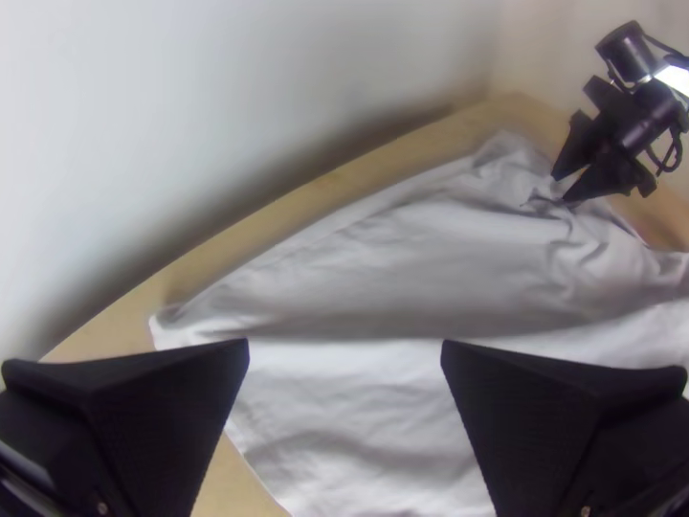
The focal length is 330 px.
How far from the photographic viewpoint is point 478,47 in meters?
0.780

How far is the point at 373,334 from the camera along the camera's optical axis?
27.2 centimetres

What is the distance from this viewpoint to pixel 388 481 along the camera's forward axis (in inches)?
7.68

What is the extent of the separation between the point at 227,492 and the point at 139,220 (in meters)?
0.440

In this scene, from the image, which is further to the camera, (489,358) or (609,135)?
(609,135)

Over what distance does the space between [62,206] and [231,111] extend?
0.304 m

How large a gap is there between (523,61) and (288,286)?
4.090ft

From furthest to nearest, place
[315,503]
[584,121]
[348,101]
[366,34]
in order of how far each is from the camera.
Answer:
[348,101]
[366,34]
[584,121]
[315,503]

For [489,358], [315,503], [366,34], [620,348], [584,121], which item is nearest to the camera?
[489,358]

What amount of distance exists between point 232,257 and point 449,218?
0.790 feet

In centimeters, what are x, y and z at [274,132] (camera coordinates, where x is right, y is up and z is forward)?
(-12.6, 22.6, 55.4)

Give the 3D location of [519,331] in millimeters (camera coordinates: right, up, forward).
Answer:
(159, -66, 266)

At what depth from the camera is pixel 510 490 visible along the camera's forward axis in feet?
0.198

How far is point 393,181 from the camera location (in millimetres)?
402

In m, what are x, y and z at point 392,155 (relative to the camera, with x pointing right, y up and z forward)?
(0.067, 0.143, 0.439)

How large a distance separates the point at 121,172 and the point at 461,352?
49.9cm

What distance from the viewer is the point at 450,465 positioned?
7.83 inches

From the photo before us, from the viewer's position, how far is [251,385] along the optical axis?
24.3 centimetres

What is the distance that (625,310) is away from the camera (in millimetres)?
270

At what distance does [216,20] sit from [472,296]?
478 mm

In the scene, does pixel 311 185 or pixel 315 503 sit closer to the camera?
pixel 315 503

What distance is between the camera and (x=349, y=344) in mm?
267

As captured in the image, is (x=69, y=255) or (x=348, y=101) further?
(x=348, y=101)
